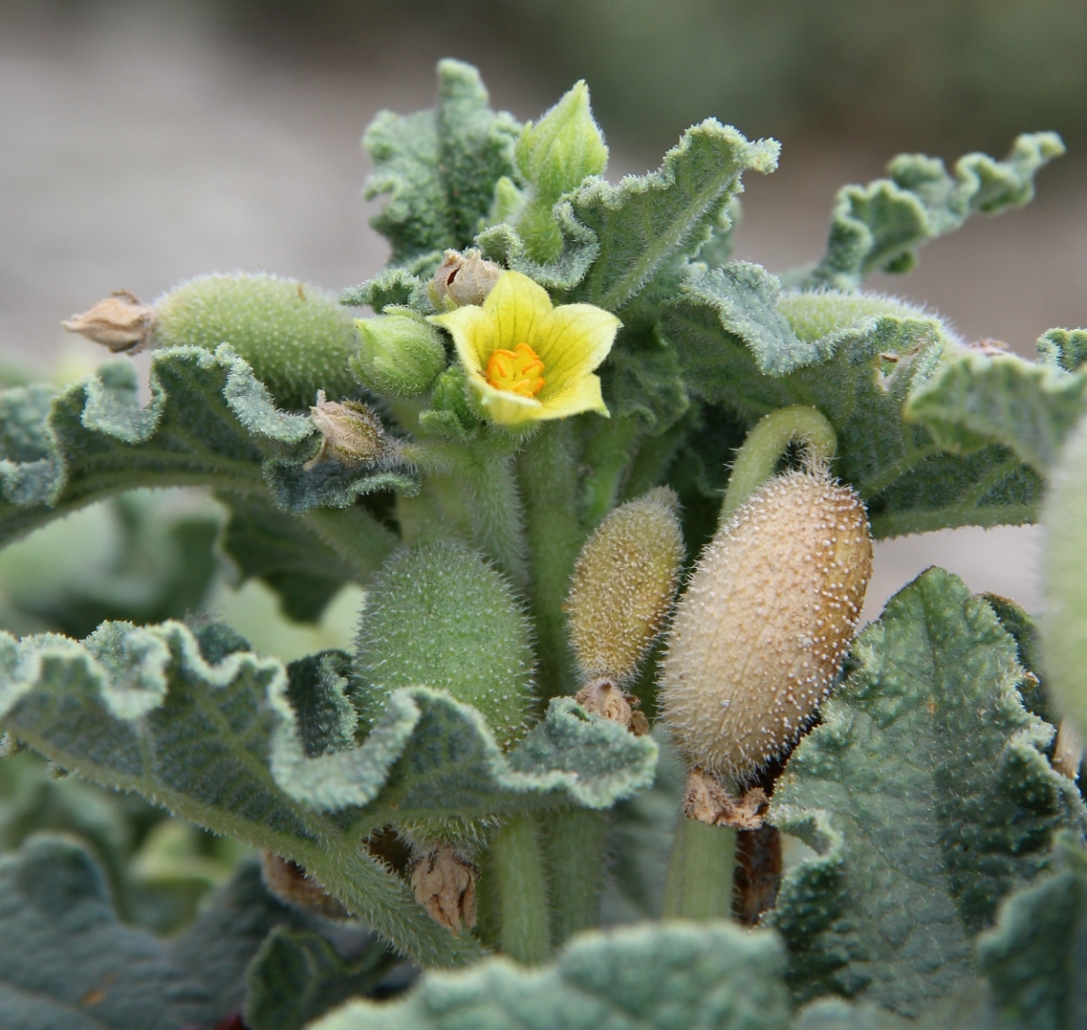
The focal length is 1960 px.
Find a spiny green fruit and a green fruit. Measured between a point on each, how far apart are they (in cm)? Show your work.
Spiny green fruit: at (766, 624), depth ≈ 26.4 cm
Green fruit: at (447, 637), depth ≈ 27.7 cm
Difference in the image plane ≈ 4.4 cm
Depth difference = 27.7 - 26.4 = 1.3 cm
Distance = √(difference in the image plane² + depth difference²) = √(4.4² + 1.3²) = 4.6 cm
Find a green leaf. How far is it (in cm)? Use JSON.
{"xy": [847, 391], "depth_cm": 28.3}
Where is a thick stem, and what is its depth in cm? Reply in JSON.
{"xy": [550, 546], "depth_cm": 30.1}
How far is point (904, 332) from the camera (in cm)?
27.5
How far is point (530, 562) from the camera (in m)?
0.30
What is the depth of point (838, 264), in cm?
33.6
